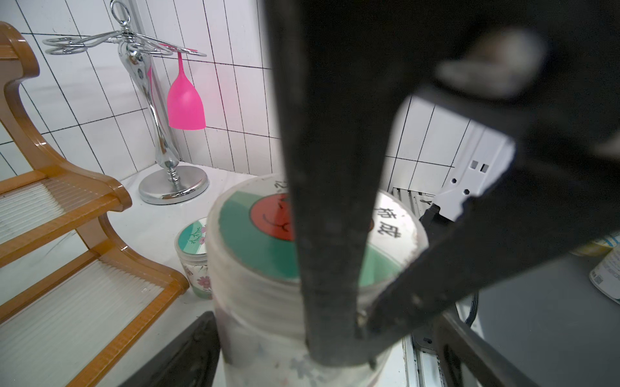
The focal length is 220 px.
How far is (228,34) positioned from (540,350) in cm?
79.1

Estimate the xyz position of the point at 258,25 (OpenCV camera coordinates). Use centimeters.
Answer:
(-14.3, -36.1, 49.7)

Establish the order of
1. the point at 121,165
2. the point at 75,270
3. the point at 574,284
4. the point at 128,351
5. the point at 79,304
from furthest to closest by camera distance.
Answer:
1. the point at 121,165
2. the point at 574,284
3. the point at 75,270
4. the point at 79,304
5. the point at 128,351

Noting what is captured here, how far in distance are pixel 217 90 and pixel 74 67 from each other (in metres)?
0.285

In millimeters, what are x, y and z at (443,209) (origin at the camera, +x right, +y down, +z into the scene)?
(160, 18, 286)

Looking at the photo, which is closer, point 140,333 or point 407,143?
point 140,333

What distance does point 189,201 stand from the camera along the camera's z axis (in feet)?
1.609

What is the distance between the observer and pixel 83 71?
0.493 meters

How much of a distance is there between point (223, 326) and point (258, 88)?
58.2 centimetres

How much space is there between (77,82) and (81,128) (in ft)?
0.308

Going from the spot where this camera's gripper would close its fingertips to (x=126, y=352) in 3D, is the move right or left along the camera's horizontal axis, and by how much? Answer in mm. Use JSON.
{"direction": "left", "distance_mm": 229}

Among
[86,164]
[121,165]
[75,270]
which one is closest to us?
[75,270]

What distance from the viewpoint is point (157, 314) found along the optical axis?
11.20 inches

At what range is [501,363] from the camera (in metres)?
0.063

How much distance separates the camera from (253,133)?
2.019 ft

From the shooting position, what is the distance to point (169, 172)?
517mm

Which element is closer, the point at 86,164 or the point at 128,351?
the point at 128,351

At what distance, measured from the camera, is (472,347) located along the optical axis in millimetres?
69

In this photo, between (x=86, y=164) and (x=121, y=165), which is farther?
(x=121, y=165)

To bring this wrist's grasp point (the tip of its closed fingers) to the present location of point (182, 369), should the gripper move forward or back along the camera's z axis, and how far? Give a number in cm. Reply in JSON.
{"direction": "back", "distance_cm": 2.1}

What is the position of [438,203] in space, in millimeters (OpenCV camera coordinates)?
(157, 12, 291)

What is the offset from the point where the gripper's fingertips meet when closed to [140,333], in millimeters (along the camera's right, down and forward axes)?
(-222, 110, 171)

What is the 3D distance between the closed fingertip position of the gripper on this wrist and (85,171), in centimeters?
32.6

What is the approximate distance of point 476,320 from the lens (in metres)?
0.323

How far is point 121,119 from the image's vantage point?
1.920 feet

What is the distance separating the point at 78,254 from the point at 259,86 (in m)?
0.471
